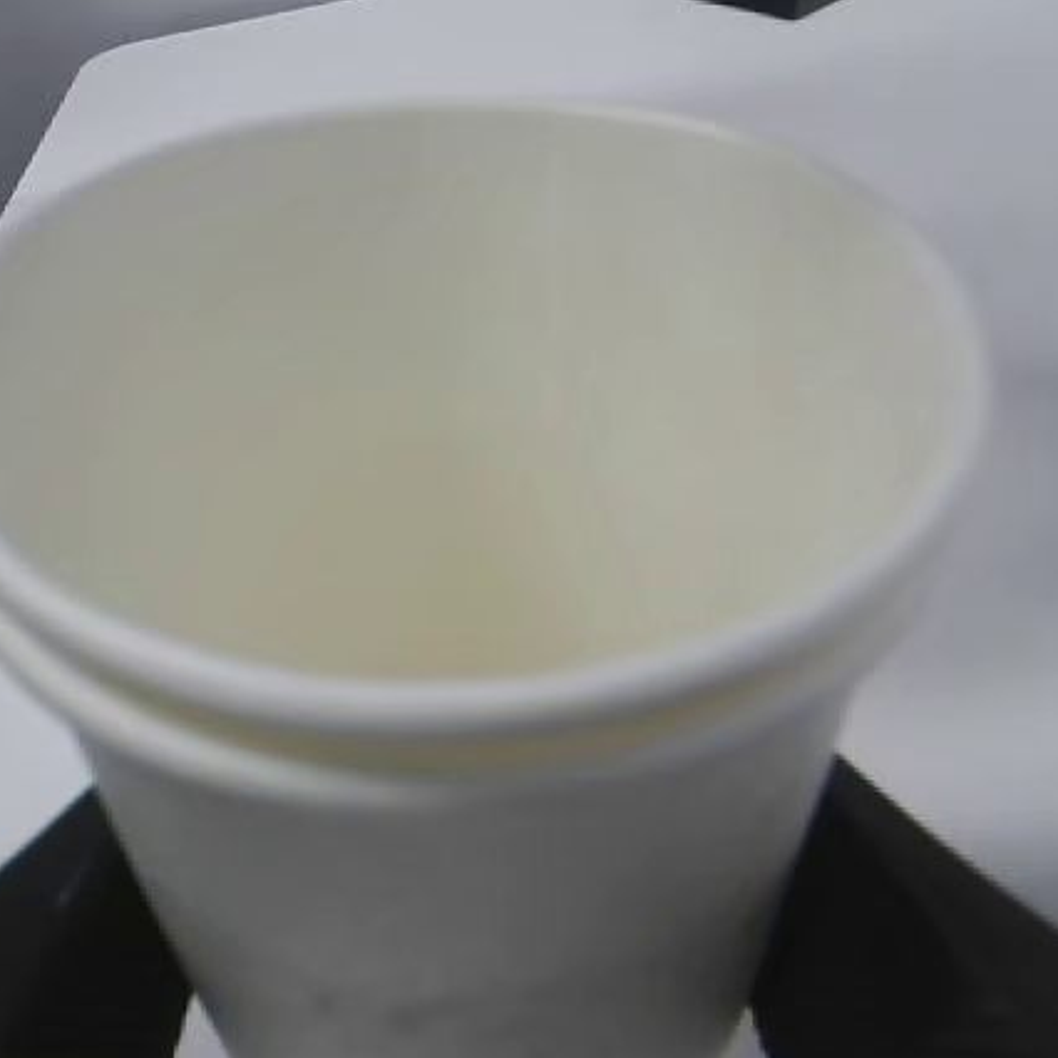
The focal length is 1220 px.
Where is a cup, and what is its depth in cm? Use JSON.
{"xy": [453, 738], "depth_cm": 6.2}
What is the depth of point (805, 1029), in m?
0.101
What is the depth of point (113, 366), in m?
0.102
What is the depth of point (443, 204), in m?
0.111
